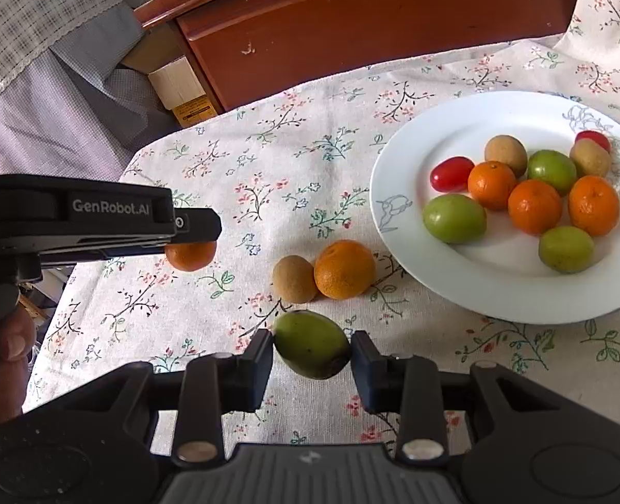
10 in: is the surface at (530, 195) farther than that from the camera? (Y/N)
N
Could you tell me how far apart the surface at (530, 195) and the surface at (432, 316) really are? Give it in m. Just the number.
0.085
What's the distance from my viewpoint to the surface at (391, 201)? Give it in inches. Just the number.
9.2
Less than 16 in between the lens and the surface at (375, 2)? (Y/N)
Y
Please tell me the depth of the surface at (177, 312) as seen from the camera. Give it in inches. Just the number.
10.2
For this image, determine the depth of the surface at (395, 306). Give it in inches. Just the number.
8.0
